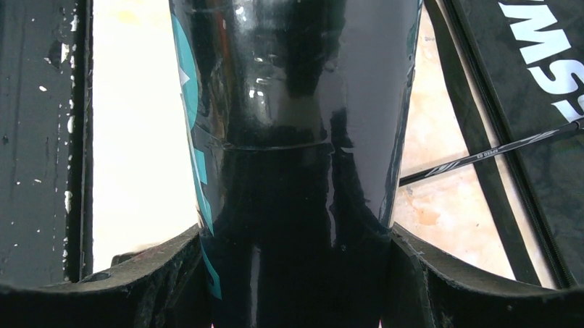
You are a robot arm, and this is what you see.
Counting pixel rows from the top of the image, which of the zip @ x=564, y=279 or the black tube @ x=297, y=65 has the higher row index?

The zip.

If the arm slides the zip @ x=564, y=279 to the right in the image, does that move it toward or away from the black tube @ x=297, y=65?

Away from.

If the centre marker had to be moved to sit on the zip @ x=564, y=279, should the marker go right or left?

Right.

